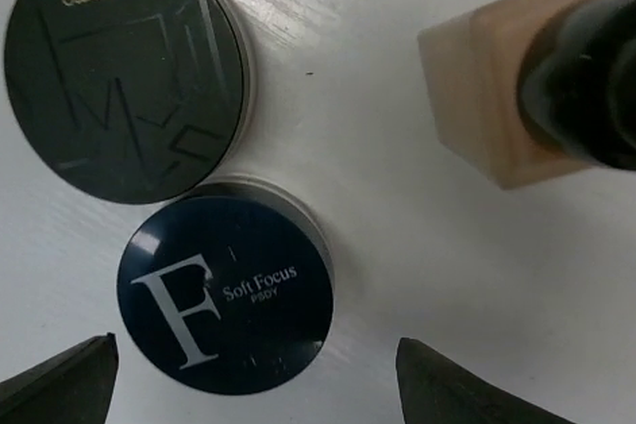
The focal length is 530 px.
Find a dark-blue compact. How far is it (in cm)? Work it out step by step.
Pixel: (227, 292)
Endpoints: (181, 199), (277, 387)
Apparent size = √((277 - 181)² + (387 - 199)²) = 211 px
Actual size ≈ 6.1 cm
Distance = focal length × actual size / apparent size = 530 × 6.1 / 211 = 15.3 cm
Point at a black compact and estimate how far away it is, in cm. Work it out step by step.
Pixel: (124, 78)
Endpoints: (6, 84), (245, 84)
Apparent size = 245 - 6 = 239 px
Actual size ≈ 6.0 cm
Distance = focal length × actual size / apparent size = 530 × 6.0 / 239 = 13.3 cm
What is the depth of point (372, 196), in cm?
16.1
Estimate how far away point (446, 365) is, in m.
0.12
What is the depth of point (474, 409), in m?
0.09
